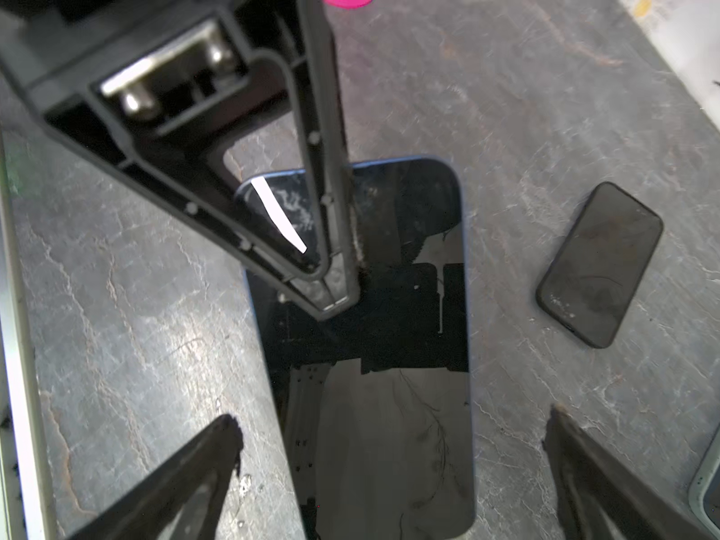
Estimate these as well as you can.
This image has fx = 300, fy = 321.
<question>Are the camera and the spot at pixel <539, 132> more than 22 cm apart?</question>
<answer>Yes</answer>
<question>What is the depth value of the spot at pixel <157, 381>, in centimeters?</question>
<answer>Estimated at 24.6 cm.</answer>
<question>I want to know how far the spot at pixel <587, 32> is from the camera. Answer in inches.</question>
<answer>13.8 in from the camera.</answer>
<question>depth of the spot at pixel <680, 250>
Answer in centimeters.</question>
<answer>Roughly 27.8 cm from the viewpoint.</answer>
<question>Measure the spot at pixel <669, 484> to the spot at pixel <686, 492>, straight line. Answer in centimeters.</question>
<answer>Somewhere around 1.6 cm.</answer>
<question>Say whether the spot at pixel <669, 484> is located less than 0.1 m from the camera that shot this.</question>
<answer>No</answer>
